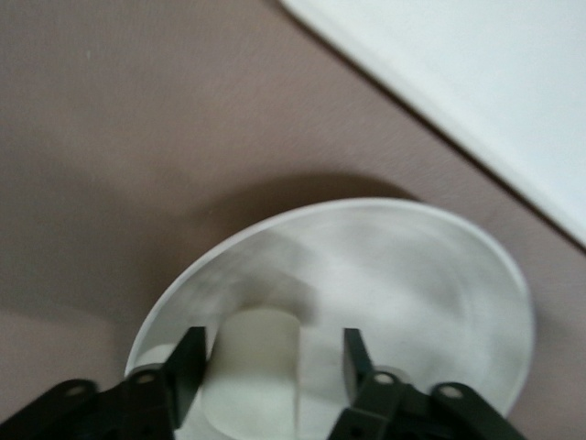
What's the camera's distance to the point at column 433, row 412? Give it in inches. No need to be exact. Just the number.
4
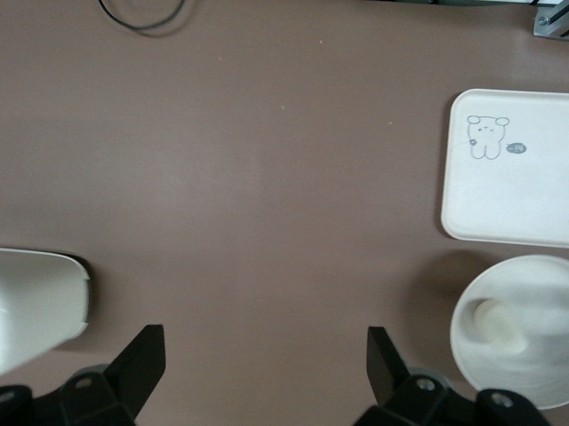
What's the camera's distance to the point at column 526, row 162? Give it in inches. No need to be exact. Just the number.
20
